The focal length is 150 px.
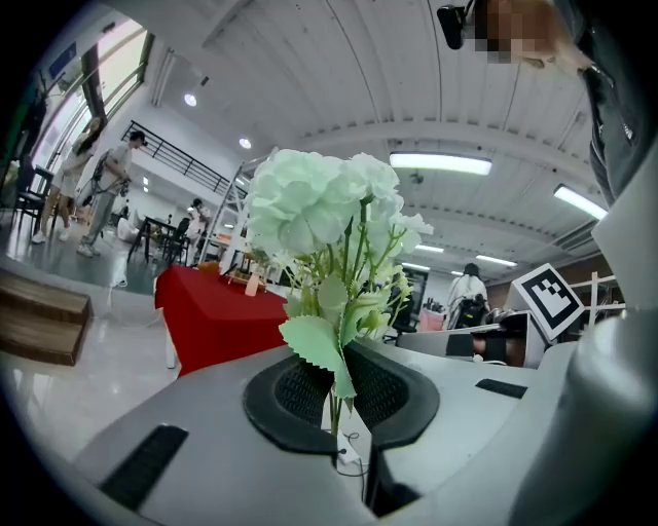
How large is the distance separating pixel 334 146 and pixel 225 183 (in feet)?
17.786

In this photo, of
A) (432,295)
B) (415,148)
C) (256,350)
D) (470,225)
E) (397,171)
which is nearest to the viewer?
(256,350)

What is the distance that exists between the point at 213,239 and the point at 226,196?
1.706ft

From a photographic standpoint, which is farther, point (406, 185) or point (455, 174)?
point (406, 185)

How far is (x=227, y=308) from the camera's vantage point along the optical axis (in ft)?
1.594

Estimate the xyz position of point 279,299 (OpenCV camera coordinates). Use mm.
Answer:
(-337, 235, 933)

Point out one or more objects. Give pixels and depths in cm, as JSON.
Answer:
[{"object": "blooms", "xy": [329, 222], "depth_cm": 9.3}]

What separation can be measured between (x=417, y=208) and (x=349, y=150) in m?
1.887

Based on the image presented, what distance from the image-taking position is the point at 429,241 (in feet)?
13.517

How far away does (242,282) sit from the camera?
0.868 m

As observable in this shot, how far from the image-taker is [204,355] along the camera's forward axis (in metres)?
0.369

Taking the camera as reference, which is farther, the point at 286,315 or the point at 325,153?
the point at 325,153

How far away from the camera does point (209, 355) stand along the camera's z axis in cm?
35.9

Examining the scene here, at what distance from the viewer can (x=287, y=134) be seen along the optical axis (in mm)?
1851

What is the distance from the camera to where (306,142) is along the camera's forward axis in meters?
1.951

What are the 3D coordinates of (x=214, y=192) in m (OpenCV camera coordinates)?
(-4.563, -2.686, 4.849)

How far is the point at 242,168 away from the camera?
1495 millimetres

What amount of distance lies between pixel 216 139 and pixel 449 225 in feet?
24.108
